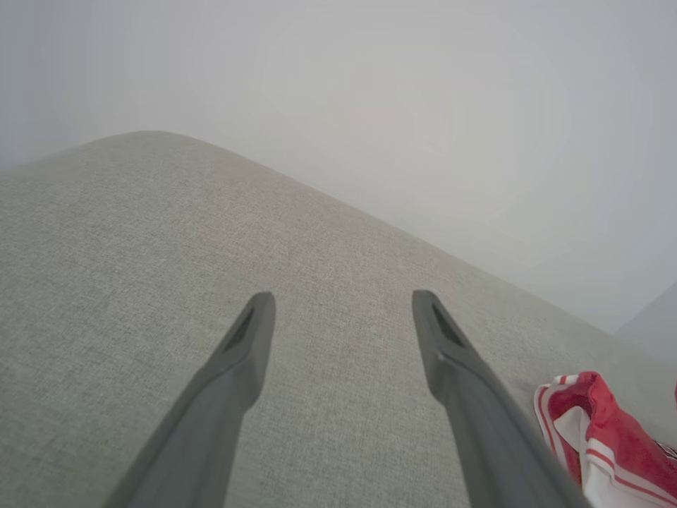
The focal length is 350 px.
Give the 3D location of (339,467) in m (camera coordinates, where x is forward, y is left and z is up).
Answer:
(0.183, 0.000, -0.112)

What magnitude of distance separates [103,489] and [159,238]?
0.540ft

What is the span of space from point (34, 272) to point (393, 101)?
418 millimetres

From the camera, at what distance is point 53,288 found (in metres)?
0.201

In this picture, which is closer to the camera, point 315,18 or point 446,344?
point 446,344

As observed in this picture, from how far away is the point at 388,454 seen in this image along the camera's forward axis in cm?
19.8

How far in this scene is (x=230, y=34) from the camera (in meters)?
0.434

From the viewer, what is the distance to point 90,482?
142 mm

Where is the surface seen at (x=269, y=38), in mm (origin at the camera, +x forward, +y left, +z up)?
(431, 88, 276)

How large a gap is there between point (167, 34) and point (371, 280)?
1.396 feet

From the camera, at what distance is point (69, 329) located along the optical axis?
0.610ft

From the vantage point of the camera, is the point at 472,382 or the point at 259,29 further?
the point at 259,29

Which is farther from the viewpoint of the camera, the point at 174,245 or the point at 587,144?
the point at 587,144

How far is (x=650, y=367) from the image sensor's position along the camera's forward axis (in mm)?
368

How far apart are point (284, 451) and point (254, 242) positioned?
0.165 metres

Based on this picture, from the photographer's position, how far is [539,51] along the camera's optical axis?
0.406 metres

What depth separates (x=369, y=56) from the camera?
1.408 ft

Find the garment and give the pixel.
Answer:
(611, 438)
